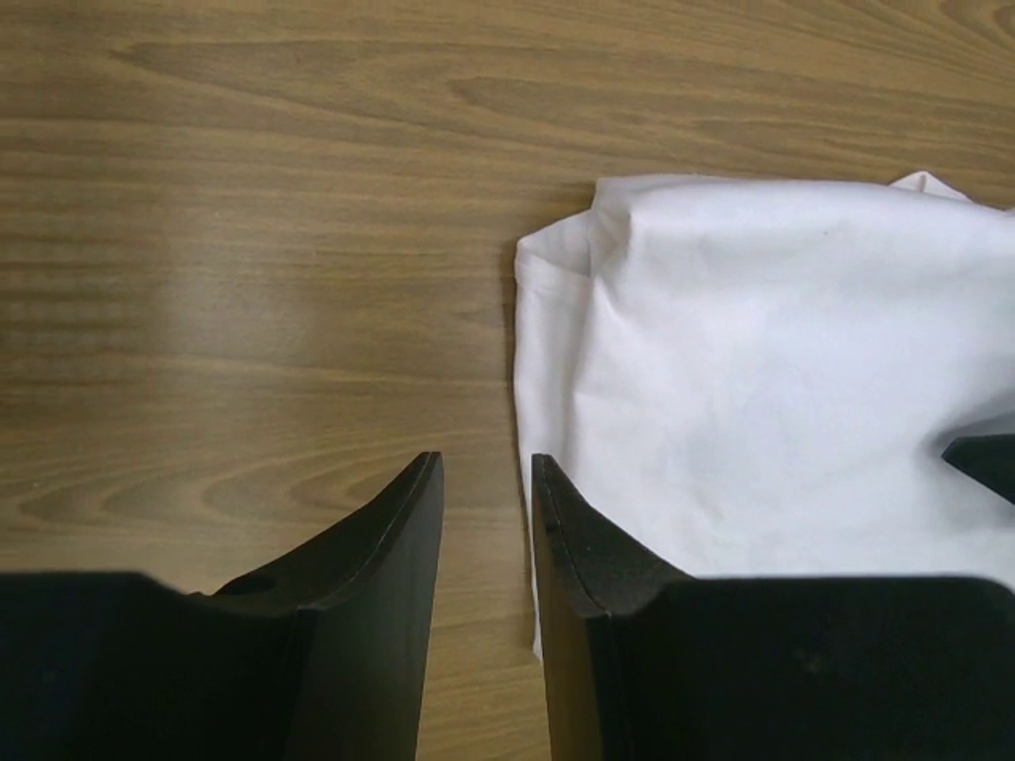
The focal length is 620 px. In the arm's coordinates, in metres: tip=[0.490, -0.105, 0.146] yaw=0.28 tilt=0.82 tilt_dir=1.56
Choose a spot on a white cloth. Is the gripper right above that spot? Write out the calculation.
White cloth: at (752, 360)
Going straight down, the gripper lands at: (412, 405)
Gap right in the image ≈ 0.147 m
Gap up in the image ≈ 0.018 m
Image right, in the arm's axes = (cos(yaw), sin(yaw)) = (cos(0.28), sin(0.28)) = (0.961, 0.276)
Image up, in the arm's axes = (-sin(yaw), cos(yaw)) = (-0.276, 0.961)
Move = gap right × image right + gap up × image up = 0.147 × (0.961, 0.276) + 0.018 × (-0.276, 0.961) = (0.136, 0.058) m
Goal = tip + move = (0.490, -0.105) + (0.136, 0.058) = (0.626, -0.047) m
Distance to move = √(0.136² + 0.058²) = 0.148 m
Lined up (within 0.02 m)? 0.148 ≥ 0.02, so no
